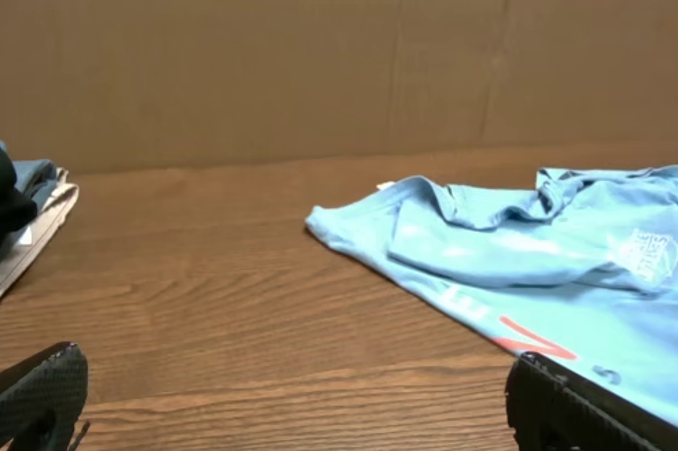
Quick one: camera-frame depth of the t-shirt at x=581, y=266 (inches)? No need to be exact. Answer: 15 inches.
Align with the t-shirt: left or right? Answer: Right.
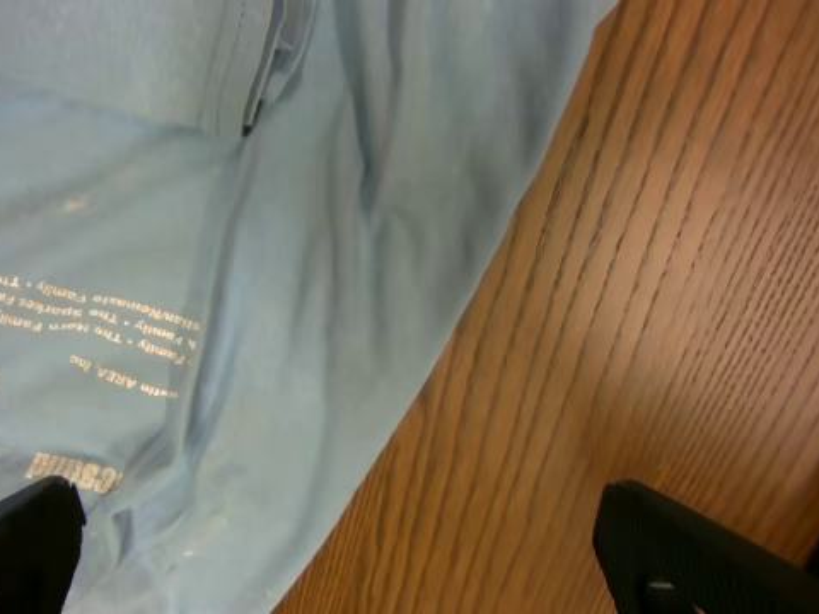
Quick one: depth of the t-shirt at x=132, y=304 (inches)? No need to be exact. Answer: 9 inches.
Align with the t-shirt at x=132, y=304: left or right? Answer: Left.
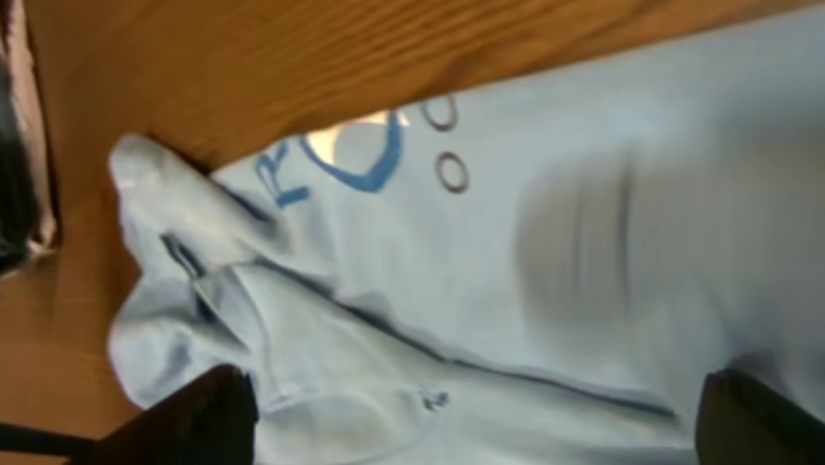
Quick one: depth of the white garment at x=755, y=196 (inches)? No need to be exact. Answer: 6 inches.
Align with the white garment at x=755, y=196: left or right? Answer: Right.
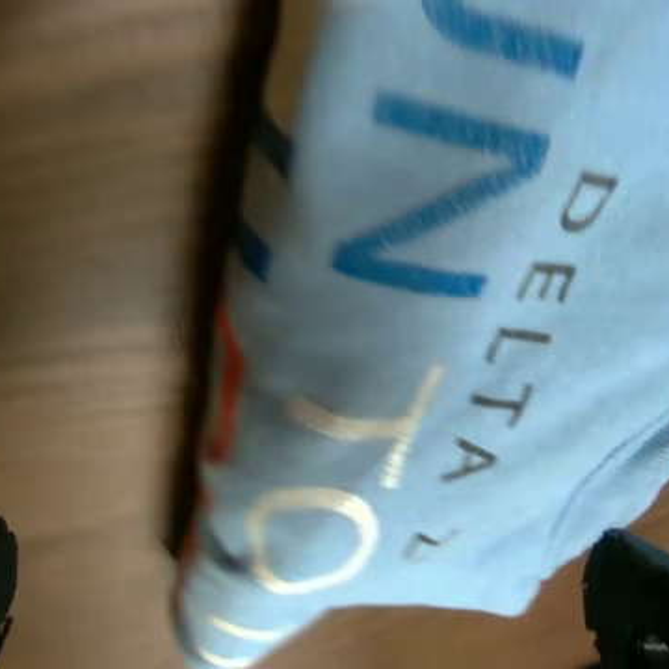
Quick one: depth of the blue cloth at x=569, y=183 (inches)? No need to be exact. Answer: 4 inches.
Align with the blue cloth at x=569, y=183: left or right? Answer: Right.
